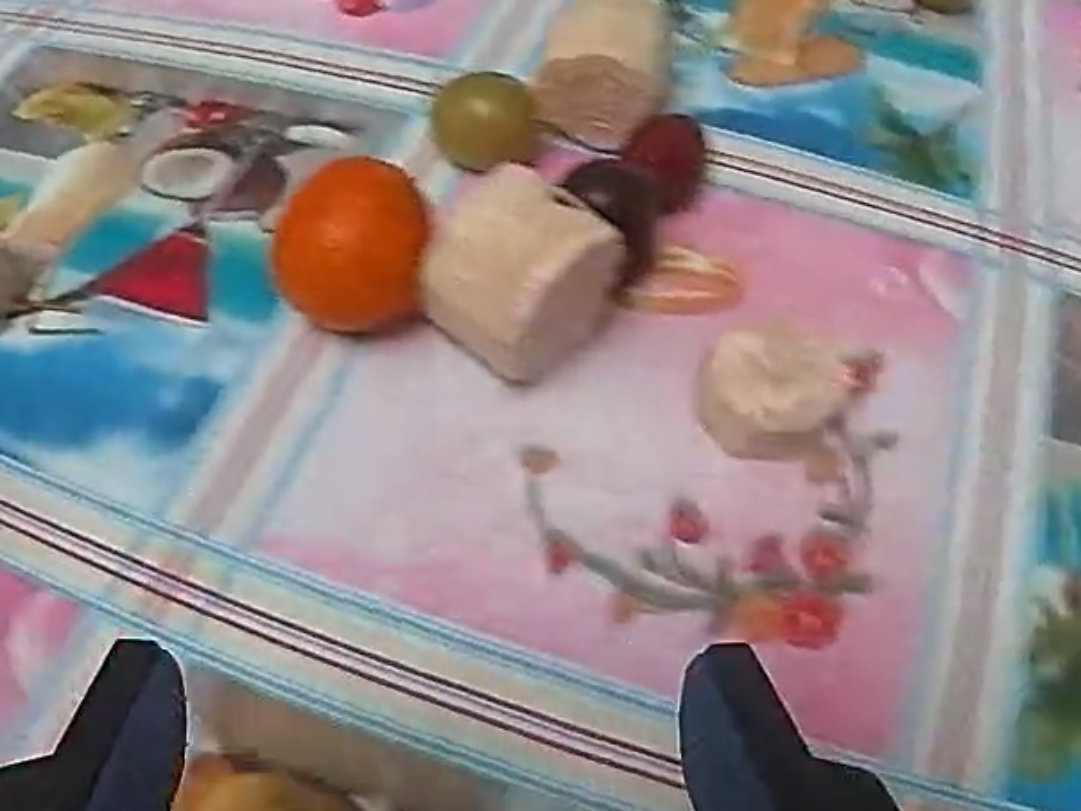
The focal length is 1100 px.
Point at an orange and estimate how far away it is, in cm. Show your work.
Position in the image: (355, 228)
Edges: (335, 330), (363, 159)
Apparent size = sqrt((363 - 335)^2 + (330 - 159)^2) = 173 px
Physical size ≈ 3.5 cm
Distance from the camera = focal length * physical size / apparent size = 1100 * 3.5 / 173 = 22.3 cm
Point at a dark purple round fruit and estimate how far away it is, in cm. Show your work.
Position in the image: (624, 196)
Edges: (593, 160), (654, 261)
Apparent size = sqrt((654 - 593)^2 + (261 - 160)^2) = 118 px
Physical size ≈ 2.5 cm
Distance from the camera = focal length * physical size / apparent size = 1100 * 2.5 / 118 = 23.3 cm
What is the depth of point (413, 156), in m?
0.26
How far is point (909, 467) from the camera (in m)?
0.20
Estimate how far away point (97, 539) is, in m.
0.20
